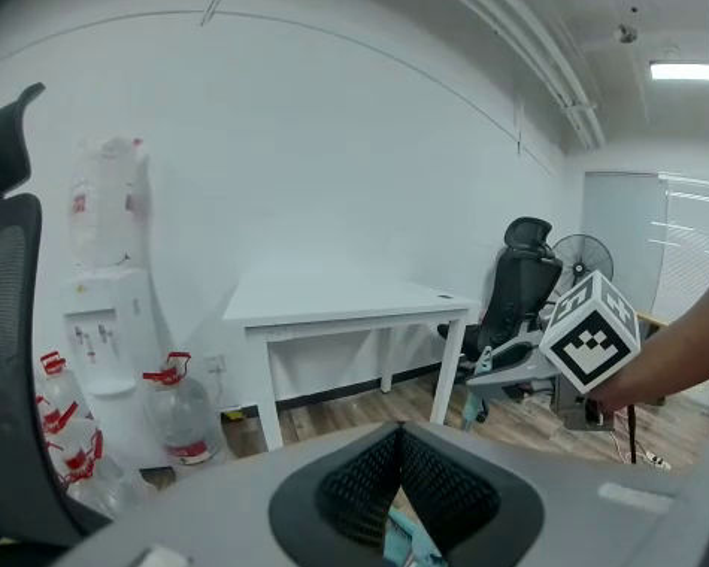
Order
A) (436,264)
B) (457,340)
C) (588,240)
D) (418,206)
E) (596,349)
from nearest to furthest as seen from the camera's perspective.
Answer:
1. (596,349)
2. (457,340)
3. (418,206)
4. (436,264)
5. (588,240)

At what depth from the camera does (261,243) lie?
1020 millimetres

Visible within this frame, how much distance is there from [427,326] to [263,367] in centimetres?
117.8

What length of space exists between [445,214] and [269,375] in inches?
53.22

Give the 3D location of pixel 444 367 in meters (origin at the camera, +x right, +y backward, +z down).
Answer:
(0.387, -0.884, 0.366)

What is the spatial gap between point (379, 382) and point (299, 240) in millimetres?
999

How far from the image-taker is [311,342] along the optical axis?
1.173 metres

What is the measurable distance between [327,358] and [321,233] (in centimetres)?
67.1

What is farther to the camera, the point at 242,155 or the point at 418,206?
the point at 418,206

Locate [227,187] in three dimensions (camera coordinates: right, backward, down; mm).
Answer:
(-549, -921, -420)

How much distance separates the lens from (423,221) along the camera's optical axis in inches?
52.27

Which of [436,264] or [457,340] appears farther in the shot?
[436,264]

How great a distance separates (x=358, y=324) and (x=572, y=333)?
0.541m

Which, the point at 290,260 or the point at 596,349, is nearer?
the point at 596,349

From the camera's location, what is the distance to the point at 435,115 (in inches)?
48.48

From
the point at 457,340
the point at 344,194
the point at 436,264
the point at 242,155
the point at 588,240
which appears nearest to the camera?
the point at 457,340

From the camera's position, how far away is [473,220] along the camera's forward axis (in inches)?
58.72

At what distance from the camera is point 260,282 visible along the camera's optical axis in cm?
94.2

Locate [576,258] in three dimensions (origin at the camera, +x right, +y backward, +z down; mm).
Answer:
(2351, -1747, -366)

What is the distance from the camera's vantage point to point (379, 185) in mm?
1187

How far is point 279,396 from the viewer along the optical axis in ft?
3.763

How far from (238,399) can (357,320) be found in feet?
2.992

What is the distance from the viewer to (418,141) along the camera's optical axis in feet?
4.007
